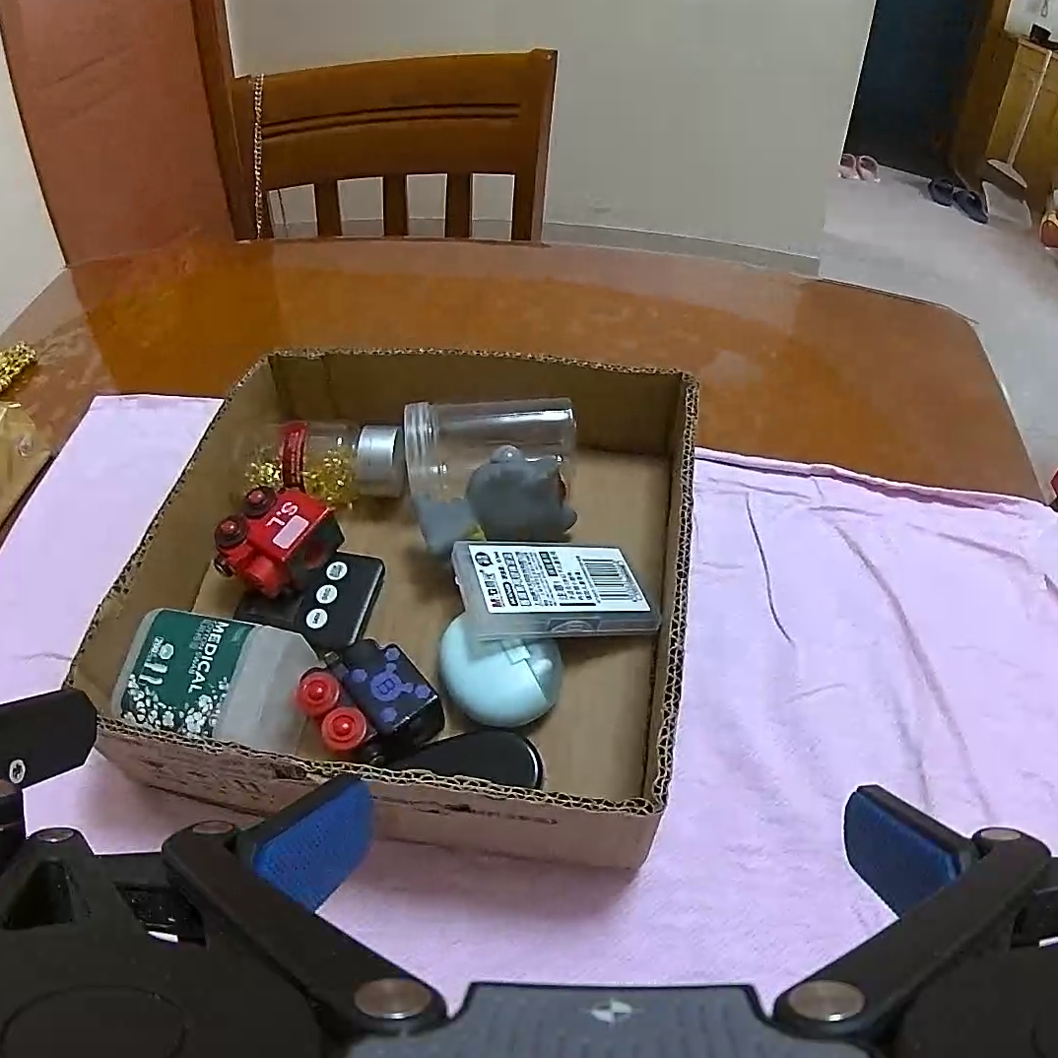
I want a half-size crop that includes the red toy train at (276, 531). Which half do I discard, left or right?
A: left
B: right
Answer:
B: right
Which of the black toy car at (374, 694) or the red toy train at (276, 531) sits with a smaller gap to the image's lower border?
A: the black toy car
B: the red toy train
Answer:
A: the black toy car
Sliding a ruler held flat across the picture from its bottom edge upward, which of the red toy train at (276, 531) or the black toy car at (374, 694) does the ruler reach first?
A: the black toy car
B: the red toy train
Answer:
A: the black toy car
